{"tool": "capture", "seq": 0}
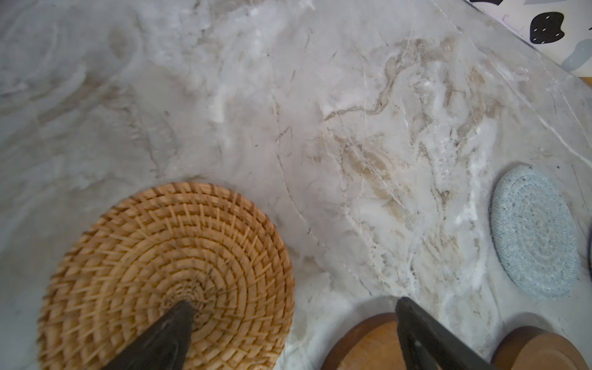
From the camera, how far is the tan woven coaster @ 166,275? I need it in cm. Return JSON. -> {"estimate_cm": 9.8}
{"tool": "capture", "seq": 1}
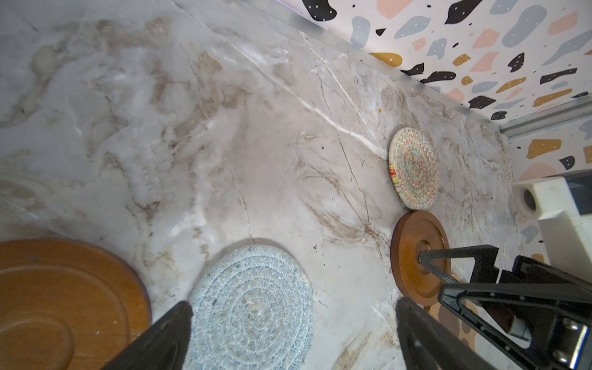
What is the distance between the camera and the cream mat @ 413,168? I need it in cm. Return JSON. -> {"estimate_cm": 28.3}
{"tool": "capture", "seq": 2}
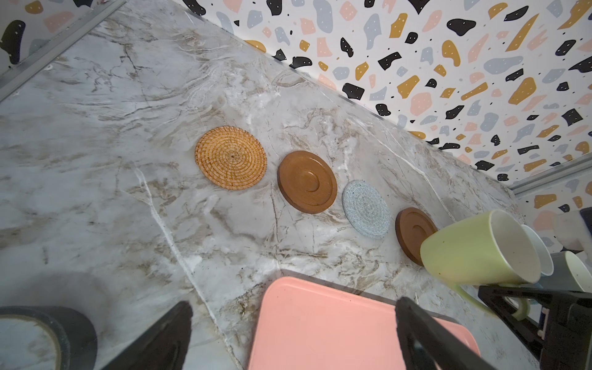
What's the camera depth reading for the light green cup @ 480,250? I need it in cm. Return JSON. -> {"estimate_cm": 24.4}
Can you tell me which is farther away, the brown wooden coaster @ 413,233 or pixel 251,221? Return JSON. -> {"estimate": "brown wooden coaster @ 413,233"}
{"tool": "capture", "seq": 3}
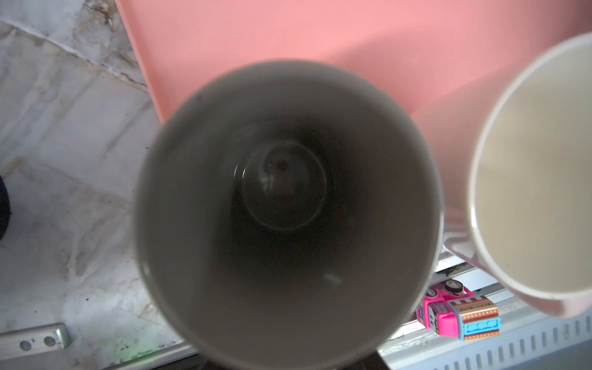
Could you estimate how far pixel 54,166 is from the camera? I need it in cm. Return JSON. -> {"estimate_cm": 15.8}
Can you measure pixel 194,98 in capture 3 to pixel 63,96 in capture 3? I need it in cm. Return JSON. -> {"estimate_cm": 17.7}
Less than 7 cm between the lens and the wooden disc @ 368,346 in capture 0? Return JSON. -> {"estimate": false}
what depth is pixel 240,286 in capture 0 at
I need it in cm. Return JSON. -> {"estimate_cm": 10.6}
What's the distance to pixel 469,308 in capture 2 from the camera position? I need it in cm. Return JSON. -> {"estimate_cm": 39.4}
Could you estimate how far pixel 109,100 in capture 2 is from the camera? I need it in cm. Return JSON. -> {"estimate_cm": 28.7}
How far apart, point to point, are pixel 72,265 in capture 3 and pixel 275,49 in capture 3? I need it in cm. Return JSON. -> {"estimate_cm": 22.8}
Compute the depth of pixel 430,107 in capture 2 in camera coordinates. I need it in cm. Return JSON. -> {"estimate_cm": 54.4}
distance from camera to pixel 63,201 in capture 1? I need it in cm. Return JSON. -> {"estimate_cm": 12.3}
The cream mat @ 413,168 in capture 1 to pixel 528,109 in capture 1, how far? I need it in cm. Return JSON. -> {"estimate_cm": 40.9}
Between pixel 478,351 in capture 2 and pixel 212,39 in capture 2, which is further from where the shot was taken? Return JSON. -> {"estimate": "pixel 212,39 in capture 2"}
